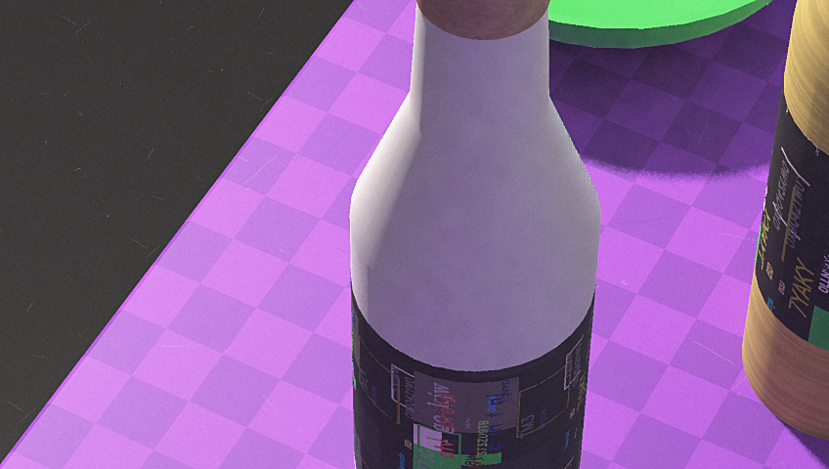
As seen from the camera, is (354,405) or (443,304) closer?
(443,304)

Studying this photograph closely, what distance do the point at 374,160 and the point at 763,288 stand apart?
0.529ft

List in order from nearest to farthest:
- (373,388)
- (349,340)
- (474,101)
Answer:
(474,101) < (373,388) < (349,340)

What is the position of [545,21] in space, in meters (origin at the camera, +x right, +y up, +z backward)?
(0.028, 0.047, -0.619)

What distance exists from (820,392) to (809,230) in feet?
0.210

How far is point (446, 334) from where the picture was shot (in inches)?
26.25

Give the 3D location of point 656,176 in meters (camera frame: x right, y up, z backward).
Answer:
(0.074, 0.018, -0.867)

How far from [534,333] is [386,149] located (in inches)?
2.24

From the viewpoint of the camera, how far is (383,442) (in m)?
0.716

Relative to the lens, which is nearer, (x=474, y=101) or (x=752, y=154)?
(x=474, y=101)

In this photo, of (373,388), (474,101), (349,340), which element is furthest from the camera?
(349,340)

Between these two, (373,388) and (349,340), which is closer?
(373,388)

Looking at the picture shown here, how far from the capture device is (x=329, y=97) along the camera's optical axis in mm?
887

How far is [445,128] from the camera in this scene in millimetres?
634

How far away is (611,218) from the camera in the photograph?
0.856m

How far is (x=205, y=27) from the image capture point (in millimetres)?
2203

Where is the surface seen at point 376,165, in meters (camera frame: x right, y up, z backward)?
(-0.009, 0.016, -0.663)

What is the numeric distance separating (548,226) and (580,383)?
6.8cm

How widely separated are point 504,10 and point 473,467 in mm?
149

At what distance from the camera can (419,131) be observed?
64.2 cm

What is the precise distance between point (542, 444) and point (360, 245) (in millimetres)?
78

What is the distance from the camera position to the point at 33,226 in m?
2.076

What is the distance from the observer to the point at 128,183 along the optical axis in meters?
2.102
